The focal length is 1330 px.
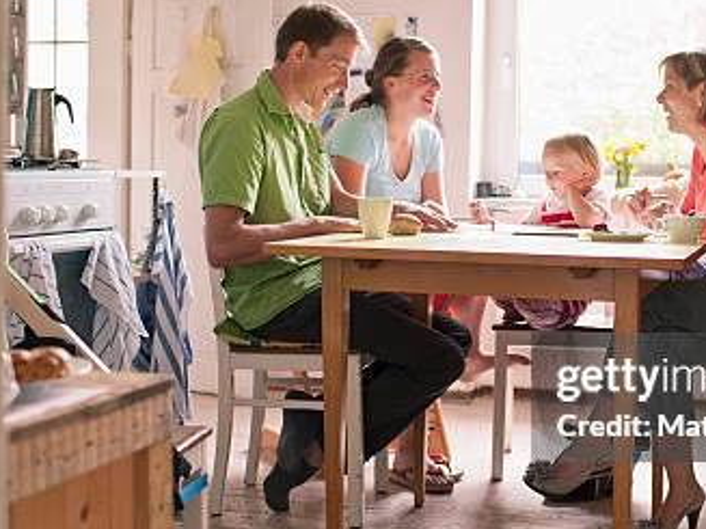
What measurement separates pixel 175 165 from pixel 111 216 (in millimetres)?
1511

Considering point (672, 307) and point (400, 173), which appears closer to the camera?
point (672, 307)

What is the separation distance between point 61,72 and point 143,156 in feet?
5.88

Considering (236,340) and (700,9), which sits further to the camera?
(700,9)

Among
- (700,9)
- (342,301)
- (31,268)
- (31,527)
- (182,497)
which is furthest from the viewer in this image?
(700,9)

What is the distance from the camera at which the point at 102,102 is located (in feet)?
18.7

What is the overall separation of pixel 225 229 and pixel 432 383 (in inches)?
25.7

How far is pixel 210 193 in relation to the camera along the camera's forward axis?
328 cm

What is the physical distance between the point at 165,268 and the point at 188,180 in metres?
1.44

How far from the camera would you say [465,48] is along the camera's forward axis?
525cm

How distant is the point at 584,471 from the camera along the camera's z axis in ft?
11.8

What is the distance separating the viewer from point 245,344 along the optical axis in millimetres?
3405

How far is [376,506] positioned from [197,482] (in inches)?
57.6

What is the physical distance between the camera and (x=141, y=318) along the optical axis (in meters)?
4.19

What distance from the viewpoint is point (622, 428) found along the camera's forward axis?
8.84 feet

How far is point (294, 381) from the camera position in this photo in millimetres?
3639

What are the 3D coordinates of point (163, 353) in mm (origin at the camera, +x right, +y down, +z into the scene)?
(-580, 271, 4115)

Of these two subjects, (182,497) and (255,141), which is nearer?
(182,497)

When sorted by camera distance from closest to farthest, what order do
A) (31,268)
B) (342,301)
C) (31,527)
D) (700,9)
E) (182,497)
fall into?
(31,527), (182,497), (342,301), (31,268), (700,9)

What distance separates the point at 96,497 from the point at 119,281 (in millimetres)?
2437

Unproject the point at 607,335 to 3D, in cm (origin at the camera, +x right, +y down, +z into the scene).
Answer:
(81, 23, 420)

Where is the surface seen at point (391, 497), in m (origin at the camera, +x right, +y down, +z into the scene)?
(0.11, 0.65, 3.71)

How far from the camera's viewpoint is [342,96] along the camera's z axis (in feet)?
17.7
